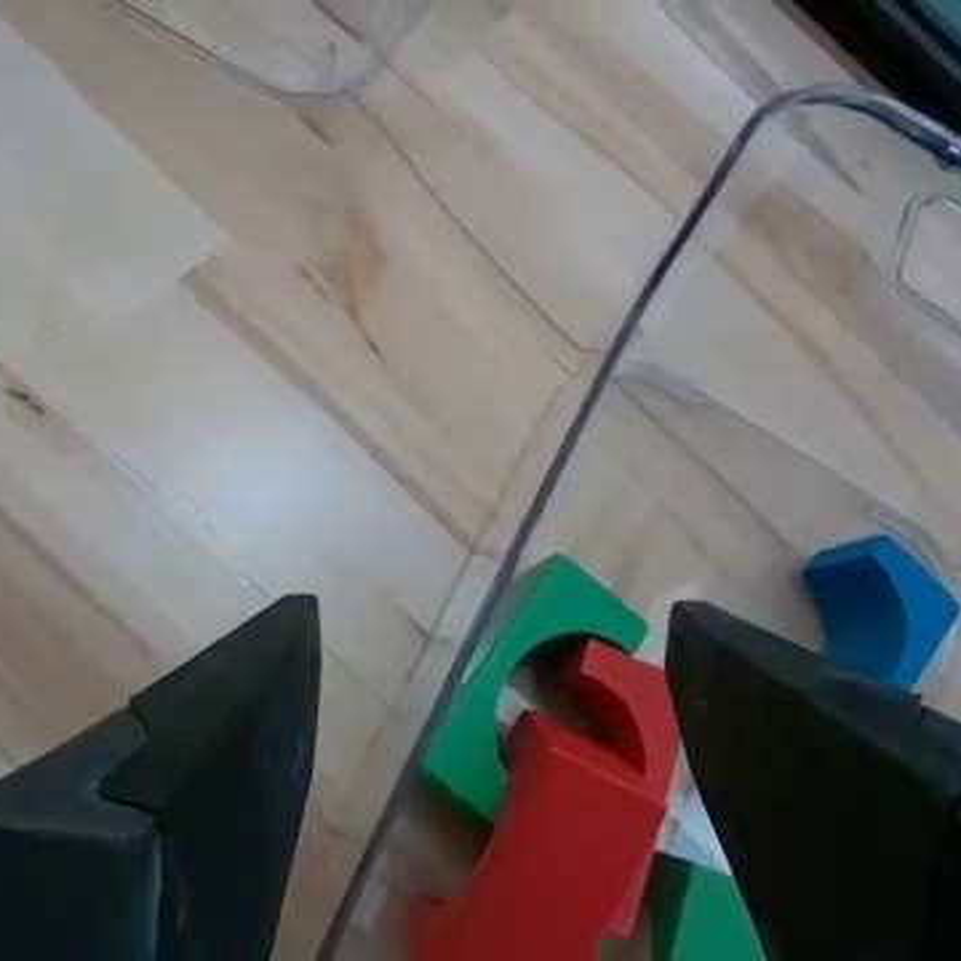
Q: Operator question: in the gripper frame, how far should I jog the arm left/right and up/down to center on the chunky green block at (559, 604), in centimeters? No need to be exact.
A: Right: 2 centimeters and down: 4 centimeters.
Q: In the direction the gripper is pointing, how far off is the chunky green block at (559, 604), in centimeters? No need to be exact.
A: 9 centimeters.
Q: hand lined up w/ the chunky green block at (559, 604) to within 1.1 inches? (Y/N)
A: N.
